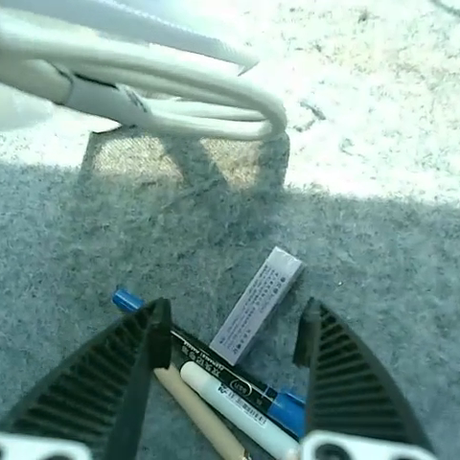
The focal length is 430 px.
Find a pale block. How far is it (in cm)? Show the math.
Position in the image: (257, 305)
Edge pixels: (222, 357), (291, 254)
Size in the image = √((291 - 222)² + (357 - 254)²) = 124 px
Physical size ≈ 6.1 cm
Distance from the camera = focal length · physical size / size in the image = 430 · 6.1 / 124 = 21.2 cm
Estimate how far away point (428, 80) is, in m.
0.218
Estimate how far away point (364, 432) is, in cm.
7.9
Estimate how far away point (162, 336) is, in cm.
11.7
